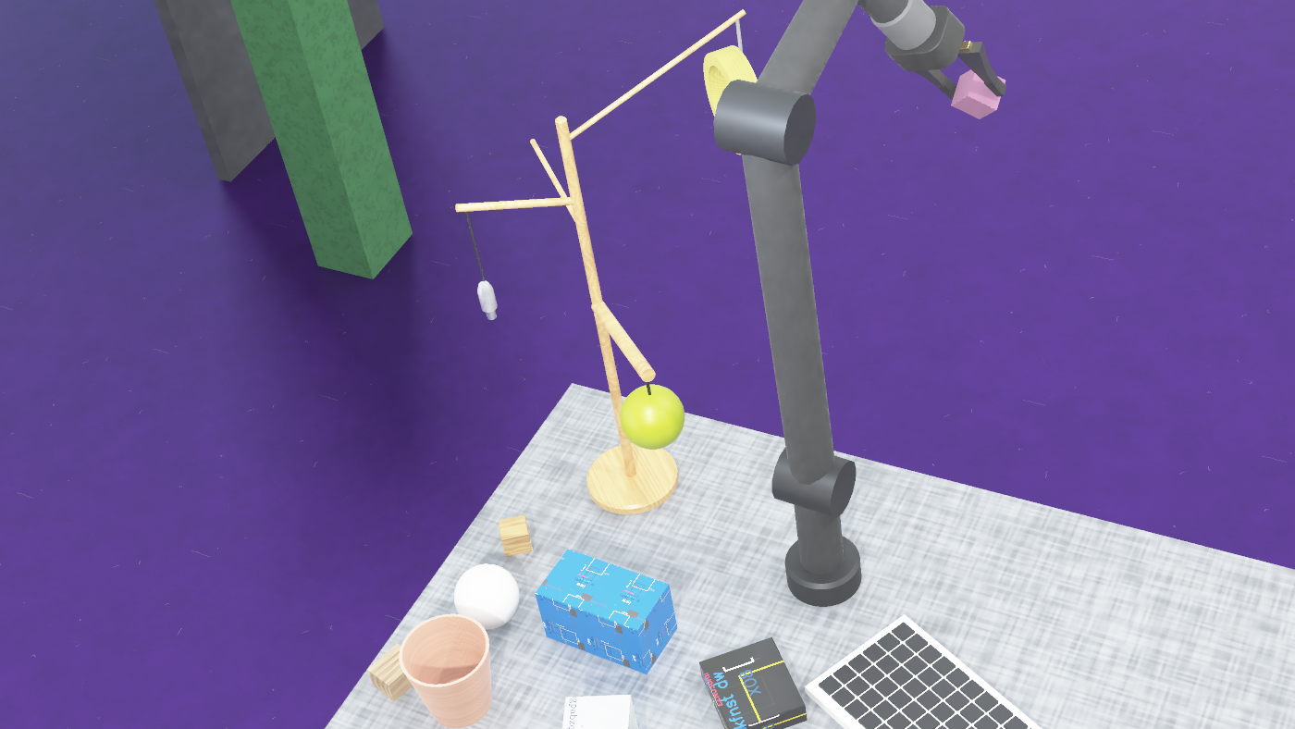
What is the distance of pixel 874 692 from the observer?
1.760m

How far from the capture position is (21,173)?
395.7cm

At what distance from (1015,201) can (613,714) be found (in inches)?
78.20

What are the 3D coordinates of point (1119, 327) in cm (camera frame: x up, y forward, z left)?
(6.4, 316.7, -80.9)

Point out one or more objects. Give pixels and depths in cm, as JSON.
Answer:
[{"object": "cube", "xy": [515, 536], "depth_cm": 195.2}, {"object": "ball", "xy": [487, 595], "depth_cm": 185.7}]

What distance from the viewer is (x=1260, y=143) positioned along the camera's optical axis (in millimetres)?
3477

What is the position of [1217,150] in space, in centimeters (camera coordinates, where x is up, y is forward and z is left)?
(40.3, 348.0, -107.3)

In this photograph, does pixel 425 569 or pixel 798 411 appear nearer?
pixel 798 411

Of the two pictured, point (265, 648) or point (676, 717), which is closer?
point (676, 717)

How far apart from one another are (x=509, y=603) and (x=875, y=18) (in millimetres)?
685

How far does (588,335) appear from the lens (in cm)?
333.3

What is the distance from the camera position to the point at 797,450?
1.731 metres

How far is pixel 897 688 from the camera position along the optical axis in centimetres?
176.3

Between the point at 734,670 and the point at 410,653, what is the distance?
316 mm

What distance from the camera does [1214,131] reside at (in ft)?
11.554

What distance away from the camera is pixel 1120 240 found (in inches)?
131.11

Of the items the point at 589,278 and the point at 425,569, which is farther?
the point at 425,569

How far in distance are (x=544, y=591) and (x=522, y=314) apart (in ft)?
5.256
